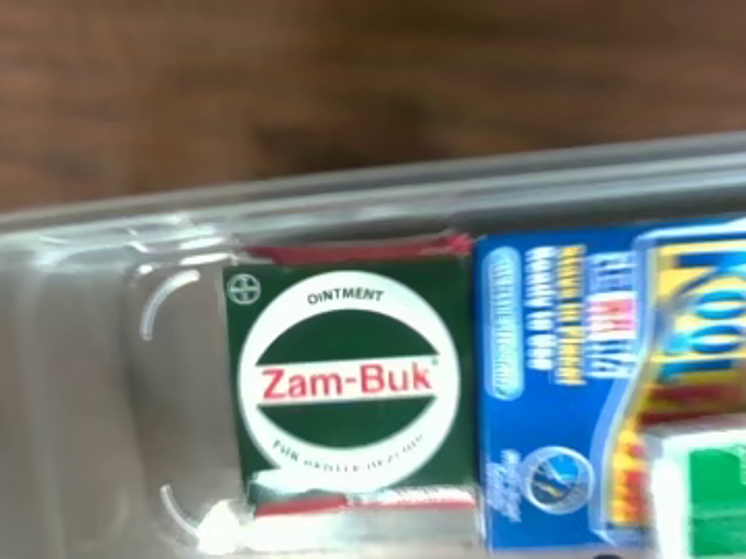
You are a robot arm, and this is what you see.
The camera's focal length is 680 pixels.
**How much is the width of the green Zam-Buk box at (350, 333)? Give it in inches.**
2.4 in, roughly.

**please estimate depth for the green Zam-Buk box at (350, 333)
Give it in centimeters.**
Maybe 17.1 cm.

